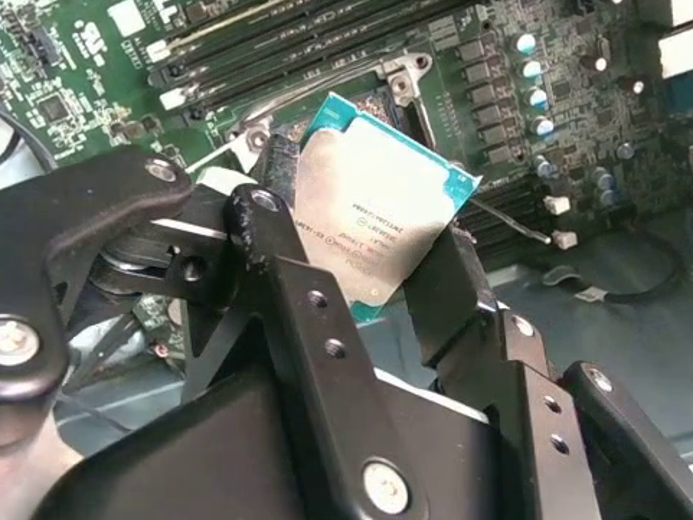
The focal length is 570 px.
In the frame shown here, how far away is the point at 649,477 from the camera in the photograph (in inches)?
3.82

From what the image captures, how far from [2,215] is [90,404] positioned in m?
0.302

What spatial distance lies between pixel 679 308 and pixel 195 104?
0.758 feet

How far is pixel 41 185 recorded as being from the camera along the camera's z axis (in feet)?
0.273

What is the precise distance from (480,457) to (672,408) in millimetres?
155

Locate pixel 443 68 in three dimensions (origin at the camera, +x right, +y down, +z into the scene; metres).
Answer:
(0.045, -0.089, 0.264)

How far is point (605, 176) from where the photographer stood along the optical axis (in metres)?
0.285

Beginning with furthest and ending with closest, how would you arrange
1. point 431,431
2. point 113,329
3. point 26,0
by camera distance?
1. point 113,329
2. point 26,0
3. point 431,431

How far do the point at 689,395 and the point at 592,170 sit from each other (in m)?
0.125

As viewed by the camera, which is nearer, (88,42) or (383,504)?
(383,504)

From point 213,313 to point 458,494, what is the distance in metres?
0.055

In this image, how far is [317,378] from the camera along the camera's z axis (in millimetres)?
72

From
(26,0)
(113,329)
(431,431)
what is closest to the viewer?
(431,431)

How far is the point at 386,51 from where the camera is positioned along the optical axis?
259mm

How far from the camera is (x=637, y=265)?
0.913ft

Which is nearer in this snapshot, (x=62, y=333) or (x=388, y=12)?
(x=62, y=333)

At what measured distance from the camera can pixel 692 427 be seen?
0.632ft

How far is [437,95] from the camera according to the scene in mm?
270

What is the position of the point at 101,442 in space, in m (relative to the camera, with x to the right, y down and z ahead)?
(-0.137, 0.102, 0.314)

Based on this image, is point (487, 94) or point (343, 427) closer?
point (343, 427)

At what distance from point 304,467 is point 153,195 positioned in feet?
0.175

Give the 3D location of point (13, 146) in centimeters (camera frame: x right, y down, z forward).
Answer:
(-16.7, -5.7, 27.6)

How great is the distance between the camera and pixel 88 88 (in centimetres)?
26.1
